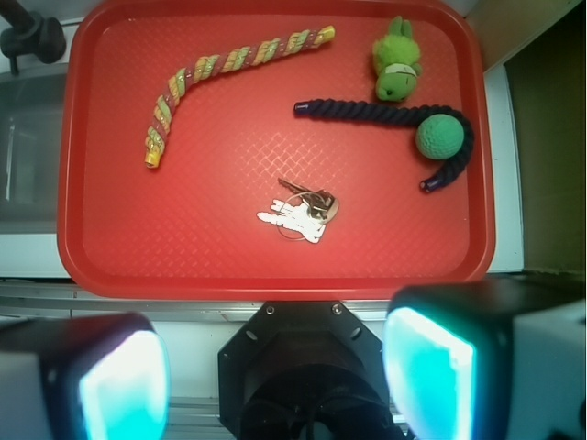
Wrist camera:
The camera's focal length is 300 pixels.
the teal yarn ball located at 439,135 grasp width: 42 mm
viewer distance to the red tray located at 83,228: 283 mm
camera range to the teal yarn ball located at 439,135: 261 mm
